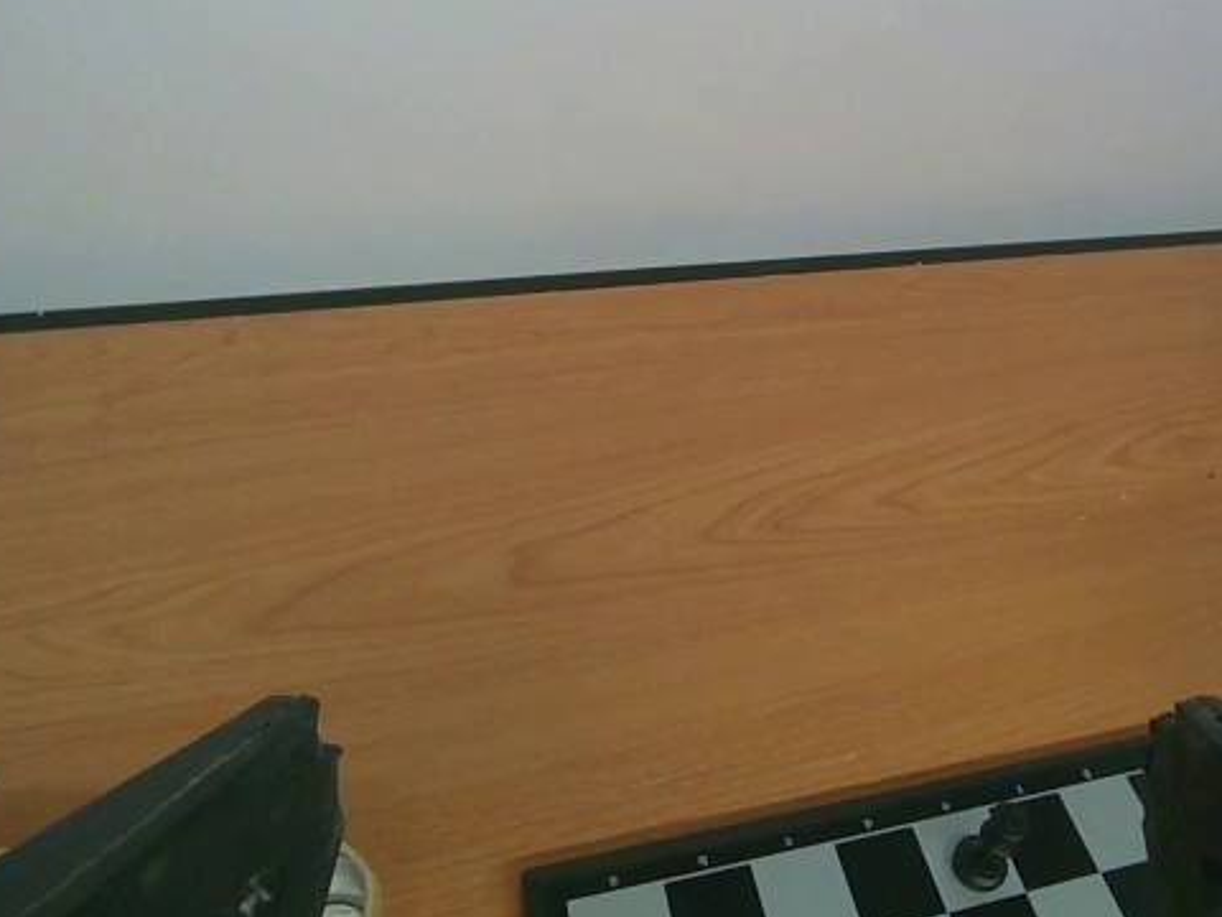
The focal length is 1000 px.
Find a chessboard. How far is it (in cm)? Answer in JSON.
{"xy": [831, 905], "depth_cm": 34.0}
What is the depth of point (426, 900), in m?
0.339
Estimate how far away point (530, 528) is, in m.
0.464
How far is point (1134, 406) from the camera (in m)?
0.596
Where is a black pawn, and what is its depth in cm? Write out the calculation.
Pixel: (978, 854)
Endpoints: (970, 884), (1009, 806)
Apparent size = √((1009 - 970)² + (884 - 806)²) = 87 px
True size ≈ 3.0 cm
Depth = focal length · true size / apparent size = 1000 · 3.0 / 87 = 34.5 cm
